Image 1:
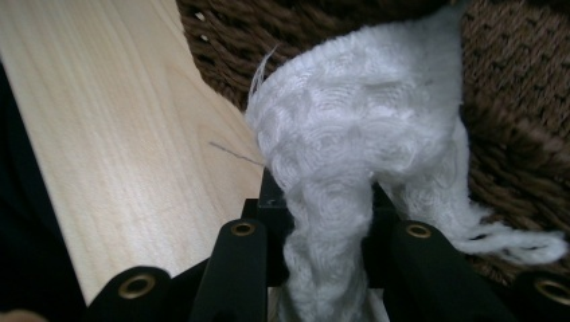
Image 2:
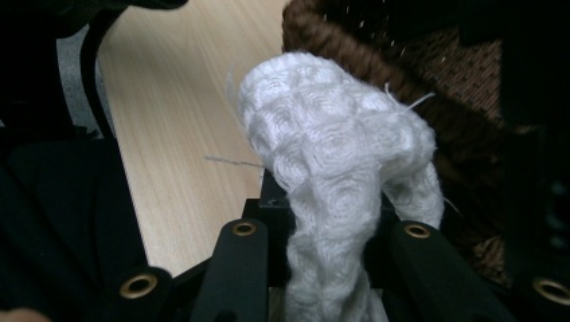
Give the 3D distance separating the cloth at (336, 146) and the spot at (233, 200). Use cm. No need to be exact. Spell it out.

thirteen centimetres

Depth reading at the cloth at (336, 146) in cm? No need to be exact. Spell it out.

seven centimetres

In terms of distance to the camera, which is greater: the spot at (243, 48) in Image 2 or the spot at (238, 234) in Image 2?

the spot at (243, 48) in Image 2

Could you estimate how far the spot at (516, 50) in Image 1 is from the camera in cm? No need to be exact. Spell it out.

seventeen centimetres

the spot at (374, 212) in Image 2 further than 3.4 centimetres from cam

yes

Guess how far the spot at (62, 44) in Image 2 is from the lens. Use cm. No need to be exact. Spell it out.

one hundred ten centimetres

